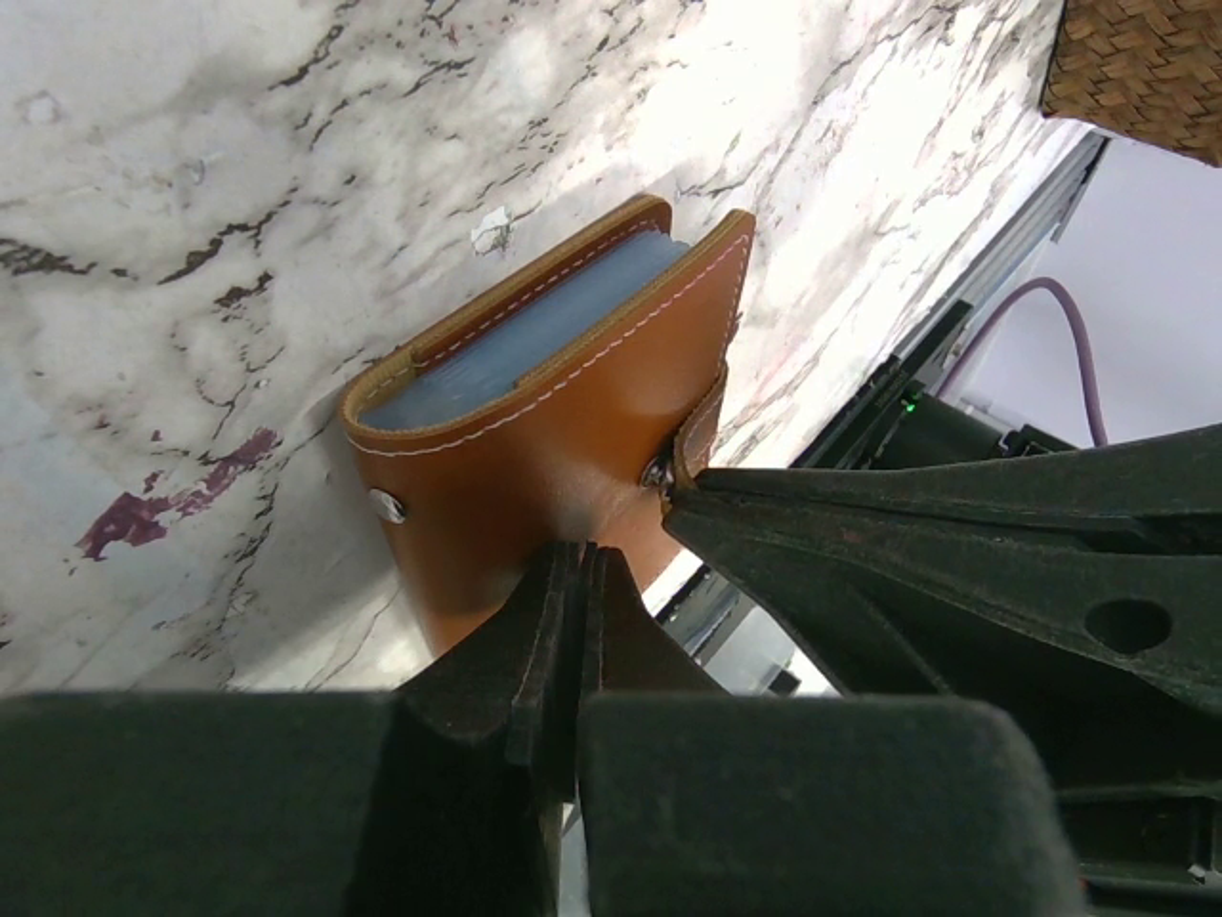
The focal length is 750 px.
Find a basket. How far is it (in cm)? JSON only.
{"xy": [1135, 71], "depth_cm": 29.5}
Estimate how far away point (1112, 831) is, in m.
0.115
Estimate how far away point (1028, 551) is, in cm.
11.4
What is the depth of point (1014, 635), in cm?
12.2
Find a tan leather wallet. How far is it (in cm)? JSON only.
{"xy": [548, 463], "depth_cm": 12.1}
